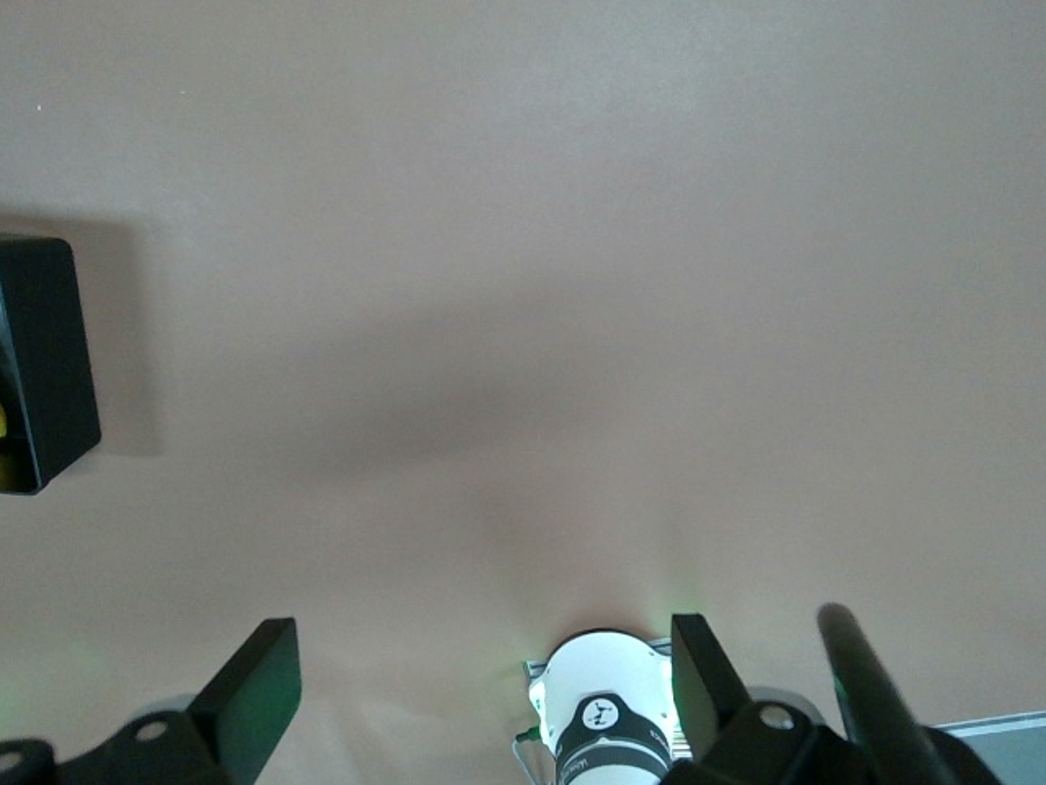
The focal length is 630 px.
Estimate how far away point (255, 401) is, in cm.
66.9
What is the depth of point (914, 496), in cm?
66.8
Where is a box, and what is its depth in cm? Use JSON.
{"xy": [41, 358], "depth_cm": 58.9}
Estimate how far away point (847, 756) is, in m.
0.102
